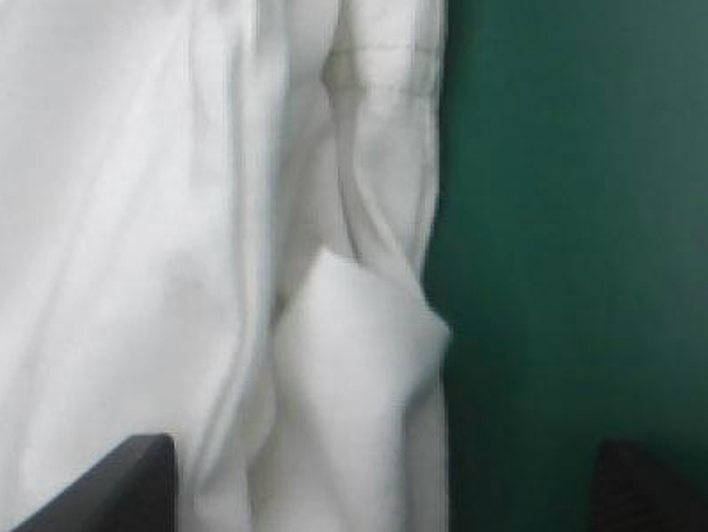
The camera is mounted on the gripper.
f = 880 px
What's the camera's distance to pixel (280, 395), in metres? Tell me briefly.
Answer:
Along the camera's viewing axis, pixel (280, 395) is 0.127 metres out.
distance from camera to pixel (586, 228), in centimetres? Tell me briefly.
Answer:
The estimated depth of pixel (586, 228) from the camera is 12.8 centimetres.
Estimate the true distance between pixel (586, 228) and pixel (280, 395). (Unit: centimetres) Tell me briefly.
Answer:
A straight line from pixel (586, 228) to pixel (280, 395) would be 5.1 centimetres long.
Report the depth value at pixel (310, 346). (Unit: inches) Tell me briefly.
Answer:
Pixel (310, 346) lies at roughly 4.9 inches from the camera.
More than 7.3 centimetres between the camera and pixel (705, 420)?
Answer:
yes
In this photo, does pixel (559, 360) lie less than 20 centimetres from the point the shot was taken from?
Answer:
yes
